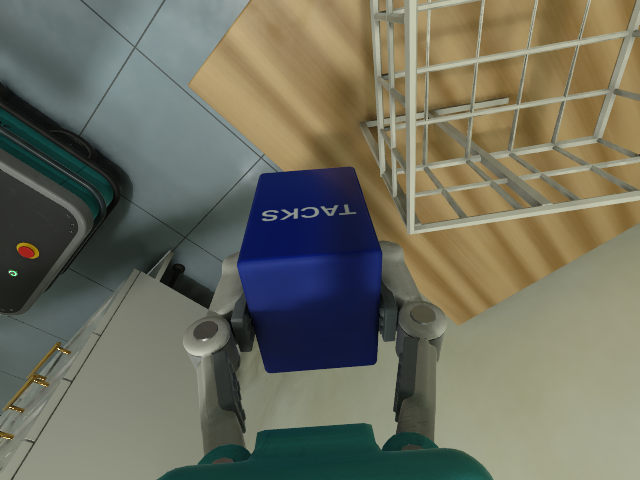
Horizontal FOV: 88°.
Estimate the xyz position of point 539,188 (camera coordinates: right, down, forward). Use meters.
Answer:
(0.262, -0.061, 0.396)

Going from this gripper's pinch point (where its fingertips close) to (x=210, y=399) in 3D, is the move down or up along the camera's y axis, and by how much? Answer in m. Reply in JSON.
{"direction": "down", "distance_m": 0.023}

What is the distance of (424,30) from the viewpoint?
0.30 m

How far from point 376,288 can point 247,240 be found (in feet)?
0.13

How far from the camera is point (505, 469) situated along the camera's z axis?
1.386 ft

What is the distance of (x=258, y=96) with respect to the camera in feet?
1.06

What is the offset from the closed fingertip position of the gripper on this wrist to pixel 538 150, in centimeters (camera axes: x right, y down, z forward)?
(15.6, -7.7, 11.4)

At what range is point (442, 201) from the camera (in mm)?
400

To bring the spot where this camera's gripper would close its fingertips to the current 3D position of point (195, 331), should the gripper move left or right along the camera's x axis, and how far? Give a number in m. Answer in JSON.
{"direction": "left", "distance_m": 0.032}

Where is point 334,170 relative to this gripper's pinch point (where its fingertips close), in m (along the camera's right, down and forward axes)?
(0.008, -0.041, 0.013)

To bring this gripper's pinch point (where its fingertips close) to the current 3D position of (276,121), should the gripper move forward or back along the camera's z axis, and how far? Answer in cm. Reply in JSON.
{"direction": "forward", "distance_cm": 21.9}

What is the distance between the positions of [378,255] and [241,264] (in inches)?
1.43

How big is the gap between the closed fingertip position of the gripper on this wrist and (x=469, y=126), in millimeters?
172

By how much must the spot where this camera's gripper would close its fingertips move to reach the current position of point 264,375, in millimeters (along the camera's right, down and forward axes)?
(-154, 368, 817)

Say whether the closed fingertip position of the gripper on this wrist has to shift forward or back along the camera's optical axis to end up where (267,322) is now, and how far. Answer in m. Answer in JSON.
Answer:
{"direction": "back", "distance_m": 0.020}

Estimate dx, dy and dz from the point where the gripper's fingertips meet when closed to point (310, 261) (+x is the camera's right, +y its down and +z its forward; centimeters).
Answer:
(0.0, -0.8, -3.2)

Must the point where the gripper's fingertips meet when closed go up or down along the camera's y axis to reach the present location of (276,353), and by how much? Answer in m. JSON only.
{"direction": "down", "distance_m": 0.023}

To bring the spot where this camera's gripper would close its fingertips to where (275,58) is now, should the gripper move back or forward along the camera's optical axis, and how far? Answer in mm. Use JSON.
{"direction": "forward", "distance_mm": 187}

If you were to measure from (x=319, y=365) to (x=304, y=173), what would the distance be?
72mm

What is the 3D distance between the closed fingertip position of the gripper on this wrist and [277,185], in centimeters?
3.7
